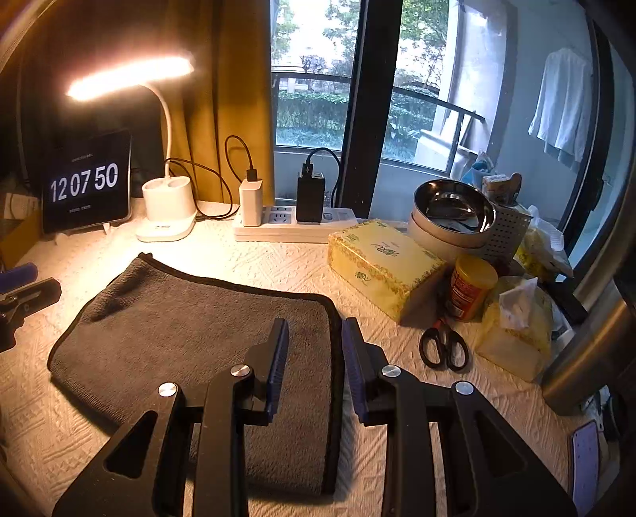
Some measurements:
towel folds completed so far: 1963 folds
Which sits closer to the camera, the spot at x=462, y=224 or the spot at x=121, y=303, in this frame? Answer in a sentence. It looks like the spot at x=121, y=303 is nearer.
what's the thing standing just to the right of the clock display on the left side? it's a white desk lamp that's switched on.
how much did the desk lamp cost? can't tell from the photo
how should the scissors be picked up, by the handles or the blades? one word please handles
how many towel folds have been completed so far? 1963 folds
closer to camera: the yellow tissue box at x=382, y=267 or the power strip at x=294, y=227? Answer in a sentence. The closer one is the yellow tissue box.
